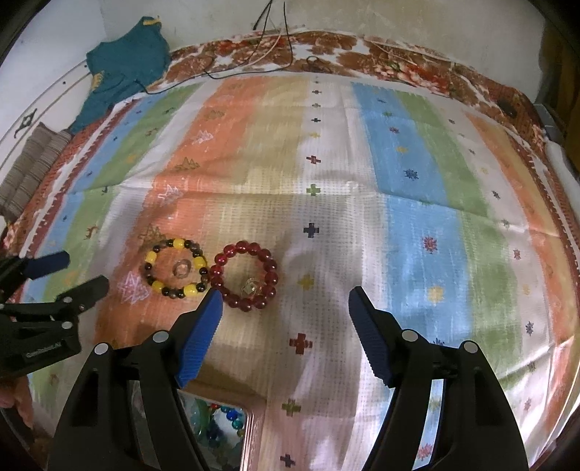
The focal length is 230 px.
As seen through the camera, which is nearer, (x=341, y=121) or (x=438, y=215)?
(x=438, y=215)

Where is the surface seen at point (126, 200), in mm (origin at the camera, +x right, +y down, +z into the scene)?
(-245, -53, 268)

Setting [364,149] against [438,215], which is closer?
[438,215]

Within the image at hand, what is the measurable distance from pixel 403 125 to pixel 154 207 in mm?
440

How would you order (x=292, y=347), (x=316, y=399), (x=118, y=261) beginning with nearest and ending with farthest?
(x=316, y=399) < (x=292, y=347) < (x=118, y=261)

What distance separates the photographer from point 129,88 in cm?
50.4

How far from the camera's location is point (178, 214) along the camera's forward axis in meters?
0.255

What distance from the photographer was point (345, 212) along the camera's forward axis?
0.795 feet

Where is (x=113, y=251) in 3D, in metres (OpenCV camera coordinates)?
(-0.230, 0.020, 0.226)

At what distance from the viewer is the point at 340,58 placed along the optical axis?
51.6 centimetres

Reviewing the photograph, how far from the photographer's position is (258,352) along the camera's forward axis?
0.582 feet

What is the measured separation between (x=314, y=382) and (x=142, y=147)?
45.7 centimetres

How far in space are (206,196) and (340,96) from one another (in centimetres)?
34.5

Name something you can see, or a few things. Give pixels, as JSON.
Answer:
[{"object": "red bracelet", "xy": [222, 259]}, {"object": "teal garment", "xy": [125, 64]}, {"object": "open box", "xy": [224, 426]}, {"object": "folded brown striped cloth", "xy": [30, 170]}, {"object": "yellow-and-black bracelet", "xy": [151, 258]}, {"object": "small metal ring", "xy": [181, 269]}]

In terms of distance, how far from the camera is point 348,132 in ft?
1.071

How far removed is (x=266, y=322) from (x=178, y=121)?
1.347 ft

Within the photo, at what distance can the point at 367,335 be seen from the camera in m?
0.087

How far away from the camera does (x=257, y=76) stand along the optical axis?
46.2cm
